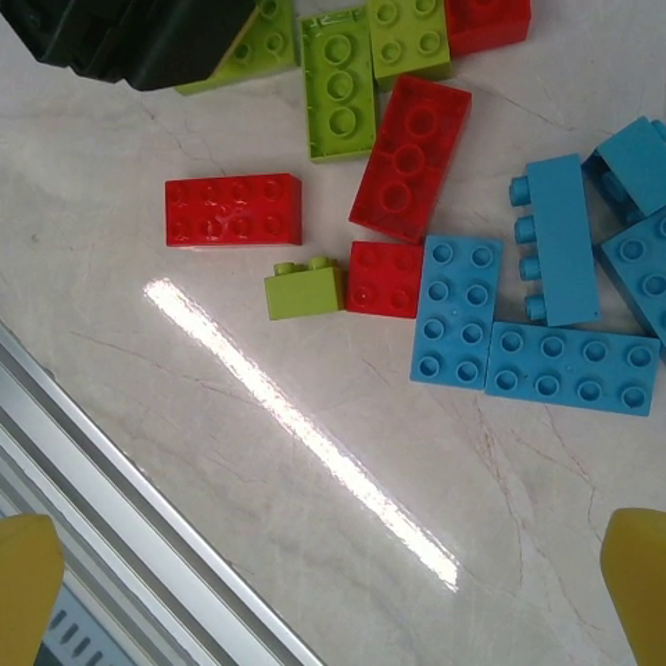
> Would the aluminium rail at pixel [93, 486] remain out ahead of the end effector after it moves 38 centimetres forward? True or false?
False
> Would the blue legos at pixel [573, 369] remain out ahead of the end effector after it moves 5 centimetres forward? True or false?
True
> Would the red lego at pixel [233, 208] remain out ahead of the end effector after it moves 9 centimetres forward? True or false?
True
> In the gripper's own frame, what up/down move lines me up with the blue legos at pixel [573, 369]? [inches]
Down: 1.5 inches
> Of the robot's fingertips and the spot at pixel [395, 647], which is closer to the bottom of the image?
The spot at pixel [395, 647]
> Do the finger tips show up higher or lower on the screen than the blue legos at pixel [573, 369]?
Lower
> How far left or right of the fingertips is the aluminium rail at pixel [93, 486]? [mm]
Left: 132 millimetres
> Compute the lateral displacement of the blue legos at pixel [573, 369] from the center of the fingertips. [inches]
Right: 3.9 inches
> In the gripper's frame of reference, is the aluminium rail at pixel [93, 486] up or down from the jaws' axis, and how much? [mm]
Down: 142 millimetres
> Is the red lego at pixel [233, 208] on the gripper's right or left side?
Left
